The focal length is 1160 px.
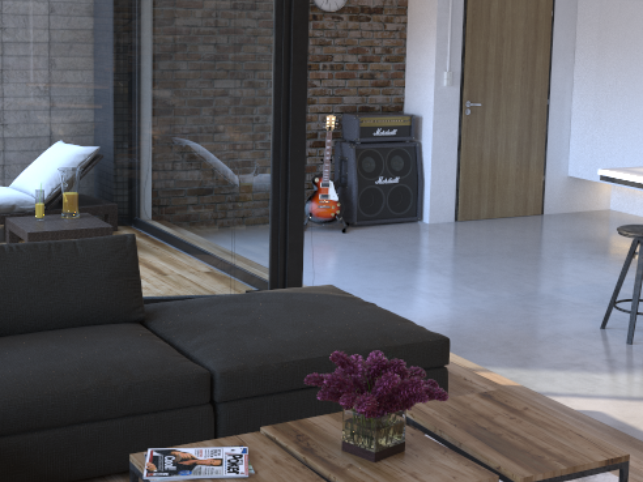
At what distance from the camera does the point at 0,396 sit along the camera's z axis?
150 inches

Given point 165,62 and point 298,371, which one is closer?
point 298,371

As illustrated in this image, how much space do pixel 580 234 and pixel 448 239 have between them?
4.01 ft

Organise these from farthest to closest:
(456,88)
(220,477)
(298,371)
(456,88), (298,371), (220,477)

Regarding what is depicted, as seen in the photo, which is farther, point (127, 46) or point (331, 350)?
point (127, 46)

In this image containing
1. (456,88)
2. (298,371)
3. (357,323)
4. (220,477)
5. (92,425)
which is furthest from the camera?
(456,88)

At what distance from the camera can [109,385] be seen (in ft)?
13.0

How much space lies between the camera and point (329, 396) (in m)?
3.26

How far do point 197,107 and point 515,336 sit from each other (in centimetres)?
221

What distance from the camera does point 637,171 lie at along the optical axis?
690 centimetres

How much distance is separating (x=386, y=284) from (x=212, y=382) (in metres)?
3.74

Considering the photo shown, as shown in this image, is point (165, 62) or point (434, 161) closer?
point (165, 62)

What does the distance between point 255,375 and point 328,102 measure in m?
5.95

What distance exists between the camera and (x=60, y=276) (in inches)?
179

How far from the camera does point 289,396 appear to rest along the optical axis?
169 inches

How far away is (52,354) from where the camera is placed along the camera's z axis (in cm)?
415

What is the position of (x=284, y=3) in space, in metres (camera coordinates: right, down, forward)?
(-0.20, -1.27, 6.18)

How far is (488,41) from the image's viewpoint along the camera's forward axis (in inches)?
393

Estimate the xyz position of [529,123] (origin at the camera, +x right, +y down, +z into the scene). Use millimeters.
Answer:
(1892, -1066, 10384)

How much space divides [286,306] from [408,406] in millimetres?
1616

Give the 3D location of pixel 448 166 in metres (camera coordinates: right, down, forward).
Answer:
(1.11, -0.65, 10.06)

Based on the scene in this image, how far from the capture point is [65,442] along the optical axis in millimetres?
3905

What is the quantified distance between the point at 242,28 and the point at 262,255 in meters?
1.25
